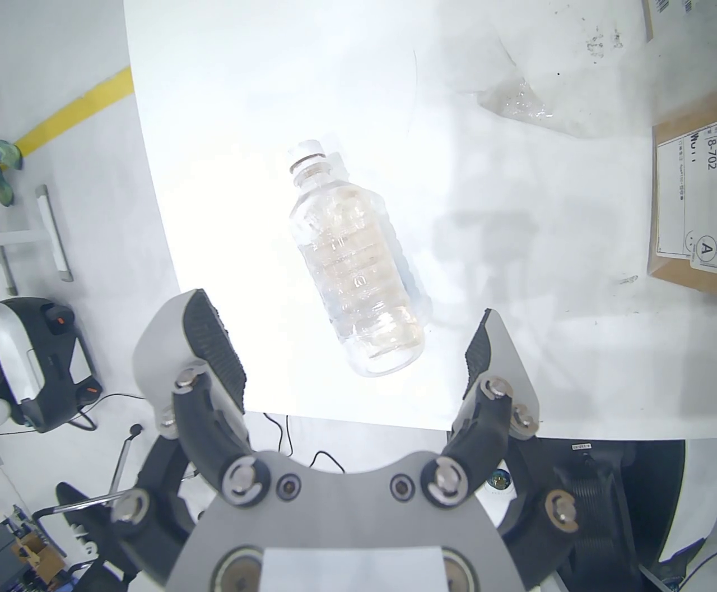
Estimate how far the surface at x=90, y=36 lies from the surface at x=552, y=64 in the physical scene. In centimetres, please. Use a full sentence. The direct distance between the surface at x=552, y=64 and the surface at x=90, y=36 works out to 167.9 centimetres.
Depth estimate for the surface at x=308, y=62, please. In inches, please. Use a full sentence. In this image, the depth of the surface at x=308, y=62 is roughly 8.3 inches.
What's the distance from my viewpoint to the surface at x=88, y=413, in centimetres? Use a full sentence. The surface at x=88, y=413 has a depth from the camera of 159.1 centimetres.
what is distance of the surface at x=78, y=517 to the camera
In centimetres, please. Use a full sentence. The camera sees the surface at x=78, y=517 at a depth of 99.3 centimetres.
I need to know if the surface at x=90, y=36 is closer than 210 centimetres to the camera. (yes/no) yes
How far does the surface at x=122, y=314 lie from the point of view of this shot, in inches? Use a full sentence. From the viewpoint of this photo, the surface at x=122, y=314 is 50.0 inches away.
